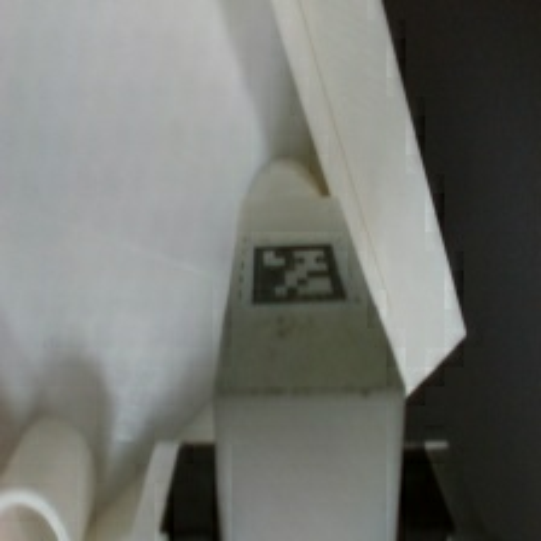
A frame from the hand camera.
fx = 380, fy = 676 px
From the camera, how far is pixel 163,237? Report lengths in cm. Round it. Number only.
15

Find the distance between pixel 486,438 and pixel 25,252. Report lengths in cm. Round it. Number only.
20

Find a rounded white form and give the pixel.
49,472

